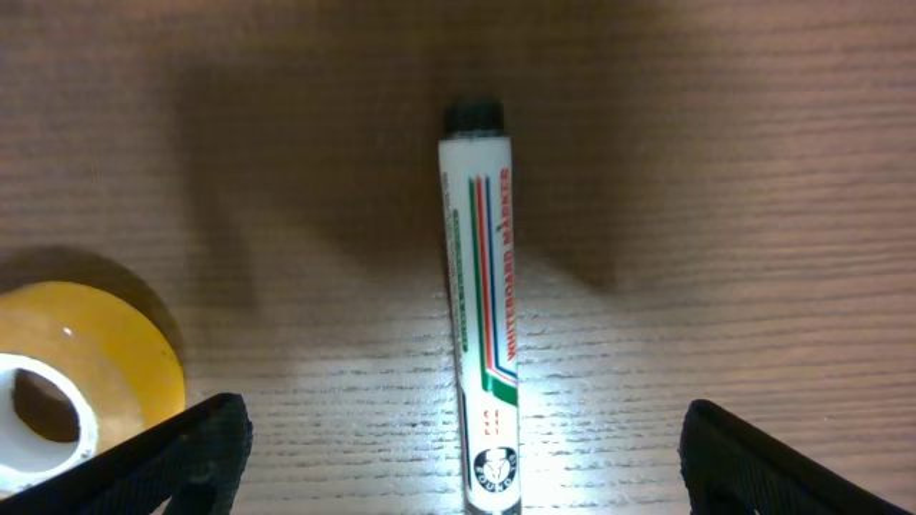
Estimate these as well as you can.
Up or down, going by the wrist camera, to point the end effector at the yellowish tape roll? Up
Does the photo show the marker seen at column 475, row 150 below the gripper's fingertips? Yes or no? No
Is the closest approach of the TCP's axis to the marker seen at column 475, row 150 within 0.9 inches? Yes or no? No
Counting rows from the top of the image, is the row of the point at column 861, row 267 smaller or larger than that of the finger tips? Smaller
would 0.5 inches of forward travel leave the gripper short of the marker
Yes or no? Yes
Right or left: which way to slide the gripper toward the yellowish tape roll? Left
